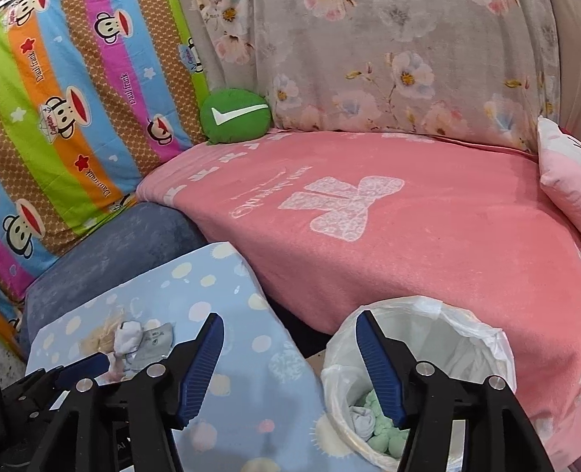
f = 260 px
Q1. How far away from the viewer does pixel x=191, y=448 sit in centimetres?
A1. 23.5

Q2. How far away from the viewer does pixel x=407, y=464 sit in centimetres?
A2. 4.0

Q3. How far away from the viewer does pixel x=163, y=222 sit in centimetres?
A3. 82.1

